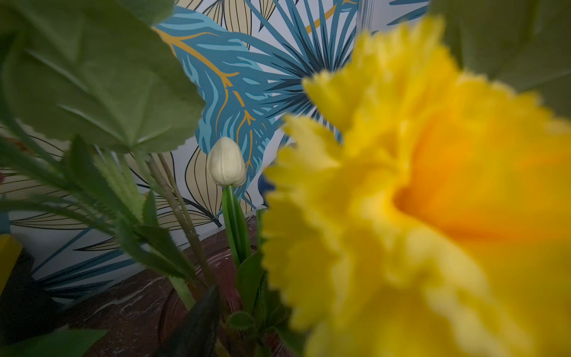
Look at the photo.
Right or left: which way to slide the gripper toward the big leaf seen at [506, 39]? I'm going with right.
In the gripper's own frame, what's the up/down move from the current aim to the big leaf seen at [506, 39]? Target offset 3.8in up.
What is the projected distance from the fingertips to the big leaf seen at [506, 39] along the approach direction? About 0.6in, forward only.
